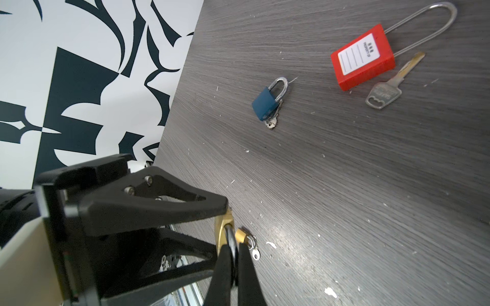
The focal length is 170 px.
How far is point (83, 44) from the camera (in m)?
0.462
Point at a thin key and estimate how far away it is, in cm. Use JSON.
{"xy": [385, 92], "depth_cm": 16.5}
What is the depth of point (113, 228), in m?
0.097
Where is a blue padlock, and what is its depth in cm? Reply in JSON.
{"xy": [266, 105], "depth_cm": 25.8}
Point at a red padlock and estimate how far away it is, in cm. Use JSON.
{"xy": [365, 59], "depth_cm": 16.6}
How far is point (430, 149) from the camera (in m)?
0.140
